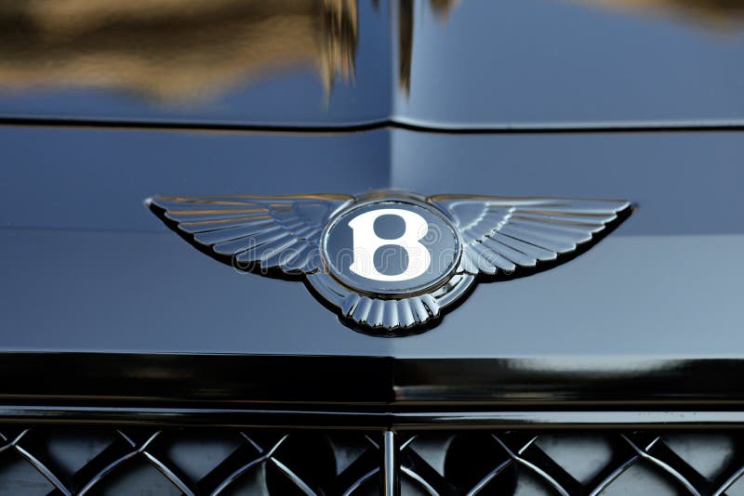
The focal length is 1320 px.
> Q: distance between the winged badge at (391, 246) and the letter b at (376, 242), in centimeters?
0.7 cm.
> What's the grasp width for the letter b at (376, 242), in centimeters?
3.3 cm.
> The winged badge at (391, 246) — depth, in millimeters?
597 mm.
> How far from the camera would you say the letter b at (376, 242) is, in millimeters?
598 mm.
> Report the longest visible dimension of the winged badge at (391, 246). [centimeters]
21.7 cm.
